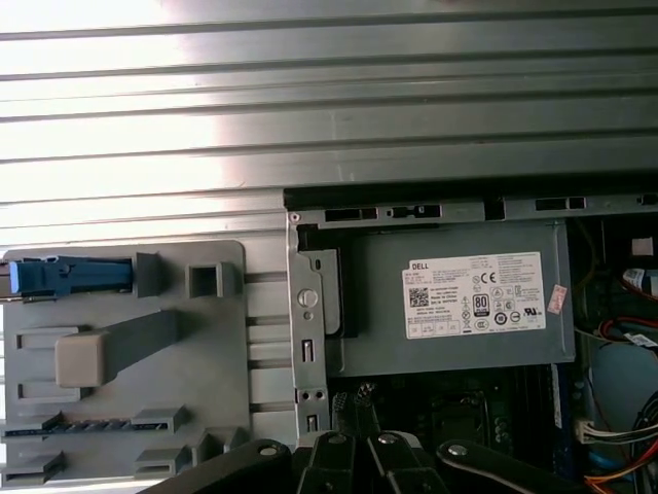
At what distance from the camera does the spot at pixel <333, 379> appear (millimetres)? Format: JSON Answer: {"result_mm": 218}
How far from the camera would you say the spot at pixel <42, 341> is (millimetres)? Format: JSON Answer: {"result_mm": 354}
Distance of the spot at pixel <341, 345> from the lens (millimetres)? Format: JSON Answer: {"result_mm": 218}
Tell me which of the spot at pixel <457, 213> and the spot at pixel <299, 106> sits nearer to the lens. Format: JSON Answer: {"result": "spot at pixel <457, 213>"}
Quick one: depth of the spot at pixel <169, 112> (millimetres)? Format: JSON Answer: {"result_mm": 377}
